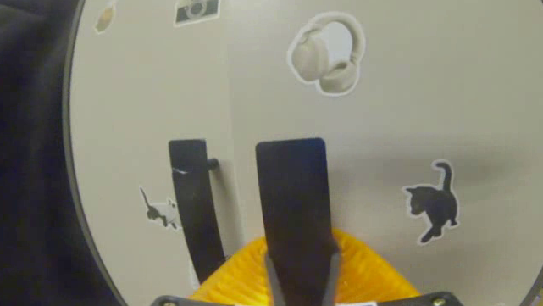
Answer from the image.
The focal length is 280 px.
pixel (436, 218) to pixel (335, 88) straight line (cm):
10.6
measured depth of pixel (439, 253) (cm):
13.7
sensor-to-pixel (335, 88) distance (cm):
14.3
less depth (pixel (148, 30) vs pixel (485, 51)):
pixel (485, 51)
